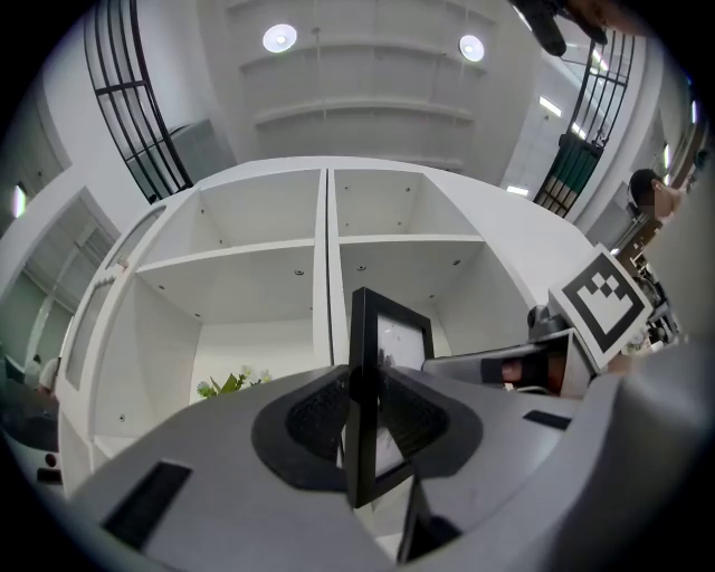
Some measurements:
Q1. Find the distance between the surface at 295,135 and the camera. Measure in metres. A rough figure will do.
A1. about 2.66 metres

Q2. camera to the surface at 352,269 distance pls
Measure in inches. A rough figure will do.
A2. about 11 inches

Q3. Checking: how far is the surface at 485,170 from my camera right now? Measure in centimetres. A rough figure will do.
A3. about 355 centimetres

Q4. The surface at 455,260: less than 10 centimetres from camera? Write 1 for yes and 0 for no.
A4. 0

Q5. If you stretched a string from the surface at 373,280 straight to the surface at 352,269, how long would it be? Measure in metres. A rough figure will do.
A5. about 0.05 metres

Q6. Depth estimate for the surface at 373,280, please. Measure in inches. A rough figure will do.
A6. about 12 inches

